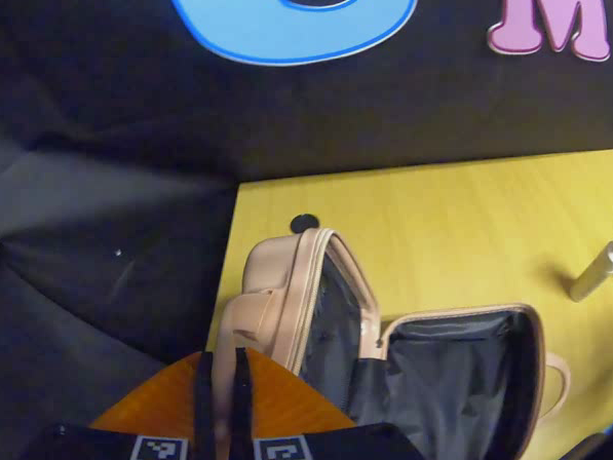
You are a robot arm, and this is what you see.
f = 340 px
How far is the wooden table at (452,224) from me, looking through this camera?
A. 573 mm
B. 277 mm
A. 573 mm
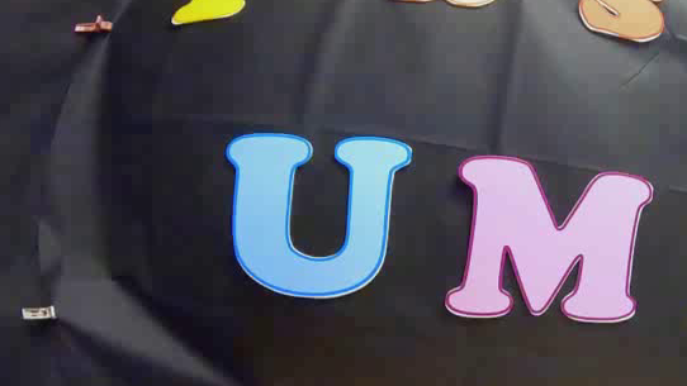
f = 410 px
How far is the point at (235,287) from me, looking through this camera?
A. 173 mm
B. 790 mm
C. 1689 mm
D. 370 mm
B. 790 mm
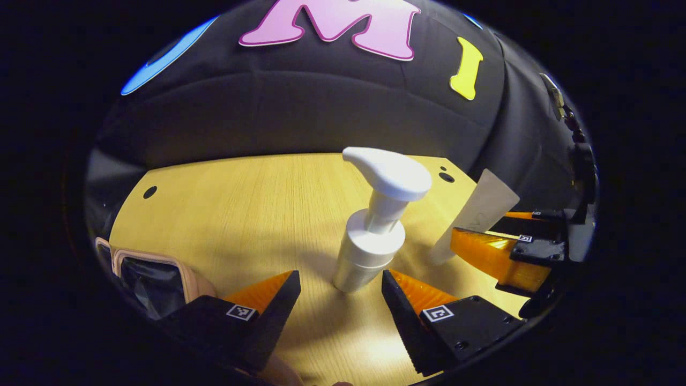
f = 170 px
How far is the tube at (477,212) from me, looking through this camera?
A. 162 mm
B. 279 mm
A. 162 mm
